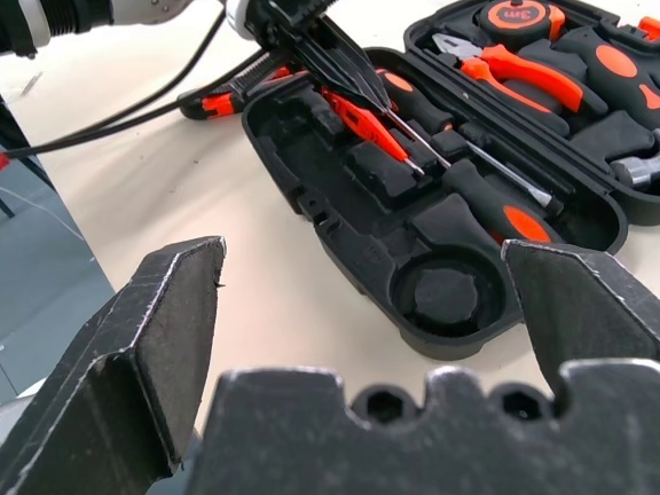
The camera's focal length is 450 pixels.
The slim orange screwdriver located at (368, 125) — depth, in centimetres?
Approximately 30.3 centimetres

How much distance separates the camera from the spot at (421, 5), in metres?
Approximately 0.445 metres

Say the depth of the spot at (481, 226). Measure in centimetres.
Approximately 24.8 centimetres

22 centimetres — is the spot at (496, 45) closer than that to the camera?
Nope

